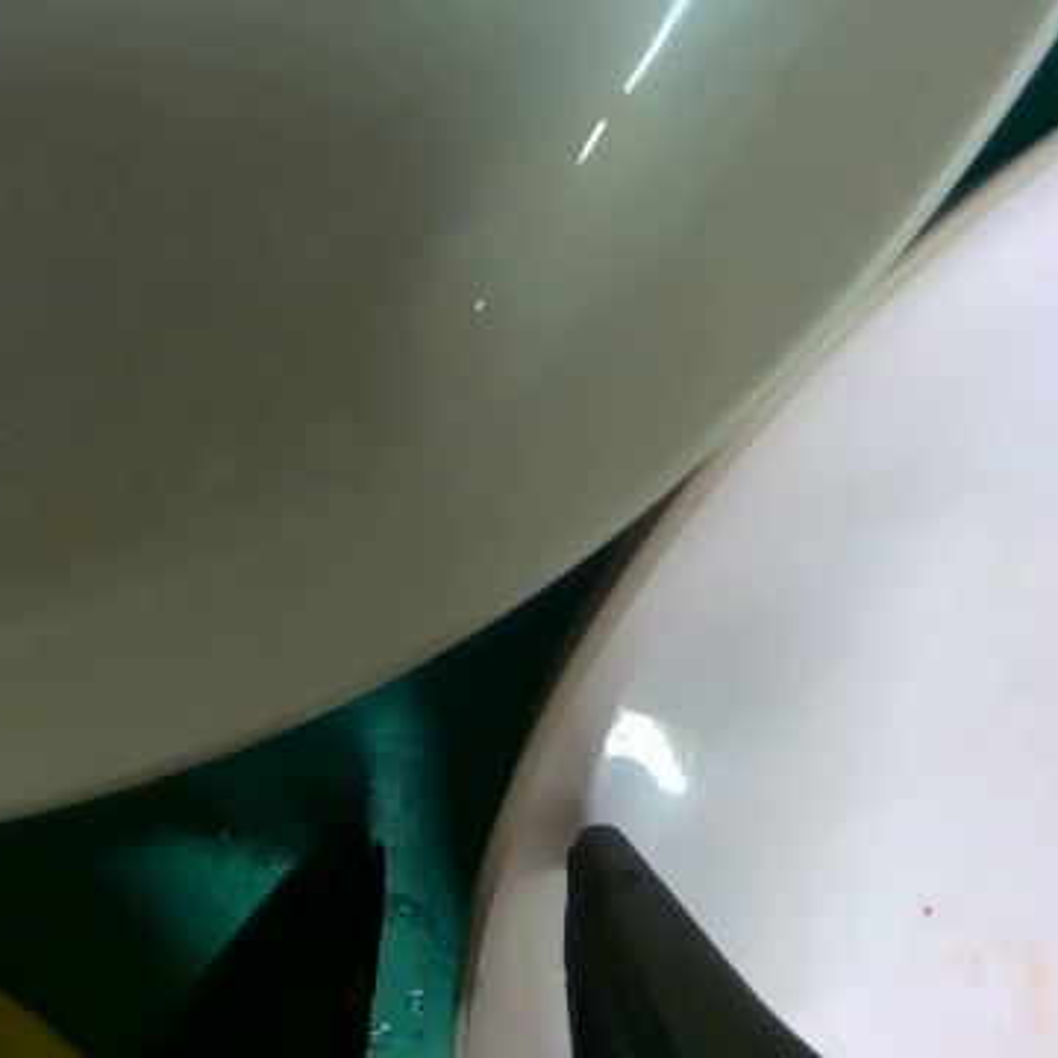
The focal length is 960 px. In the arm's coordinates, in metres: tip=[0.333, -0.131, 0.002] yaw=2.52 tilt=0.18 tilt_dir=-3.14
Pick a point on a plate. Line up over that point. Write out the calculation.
Plate: at (977, 718)
Spot straight below the gripper: (460, 846)
Gap right in the image: about 0.061 m
Gap up in the image: about 0.007 m
Image right, in the arm's axes = (cos(yaw), sin(yaw)) = (cos(2.52), sin(2.52)) = (-0.813, 0.582)
Image up, in the arm's axes = (-sin(yaw), cos(yaw)) = (-0.582, -0.813)
Move = gap right * image right + gap up * image up = 0.061 * (-0.813, 0.582) + 0.007 * (-0.582, -0.813) = (-0.054, 0.030) m
Target = tip + move = (0.333, -0.131) + (-0.054, 0.030) = (0.279, -0.101) m
Length of the move = sqrt((-0.054)^2 + 0.030^2) = 0.062 m
Lined up to begin with (within 0.02 m)? 0.062 >= 0.02, so no
